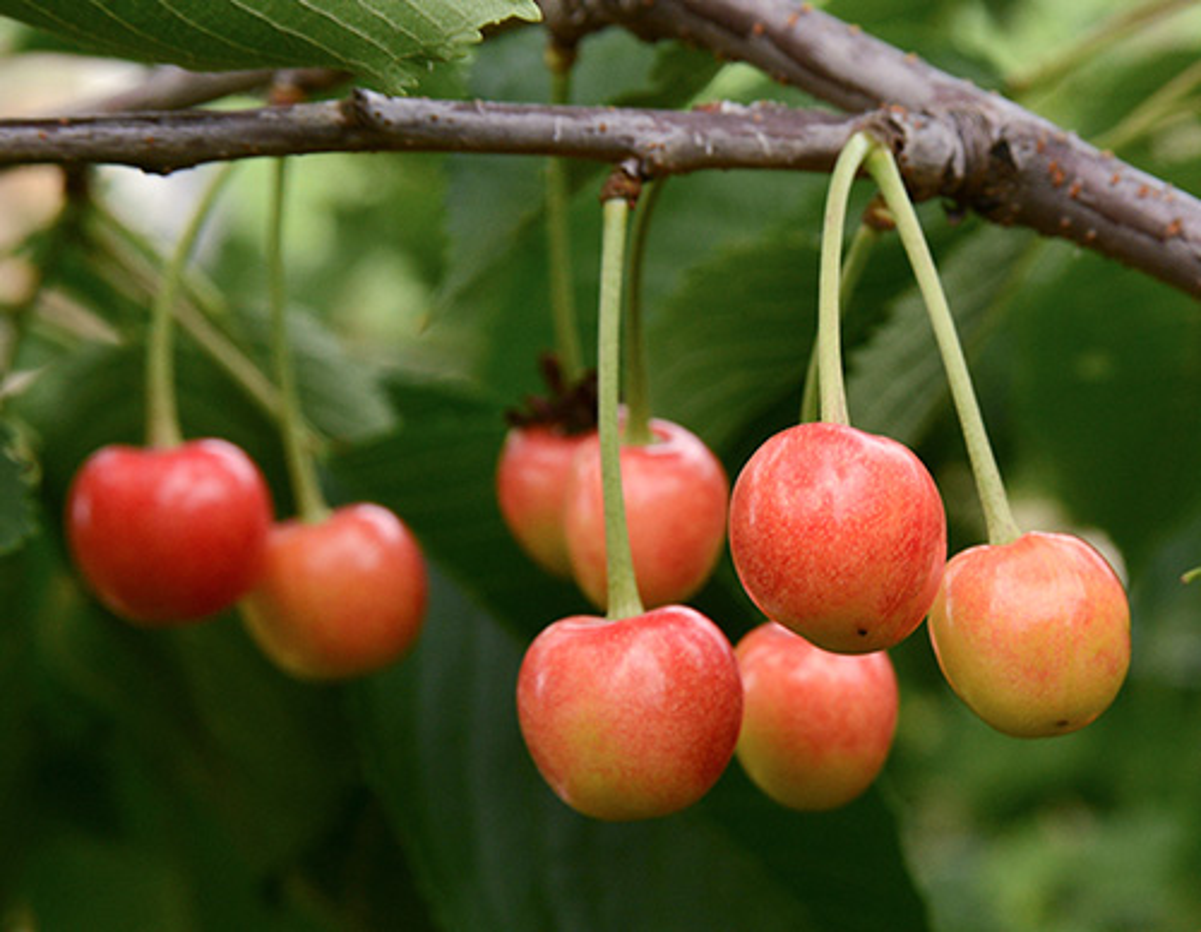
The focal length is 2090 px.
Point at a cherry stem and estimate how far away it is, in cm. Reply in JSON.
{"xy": [611, 411], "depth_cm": 20.8}
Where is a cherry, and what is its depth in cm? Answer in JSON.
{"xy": [839, 536], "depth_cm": 18.8}
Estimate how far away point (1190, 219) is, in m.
0.221
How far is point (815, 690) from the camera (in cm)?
22.5
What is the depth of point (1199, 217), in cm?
22.2
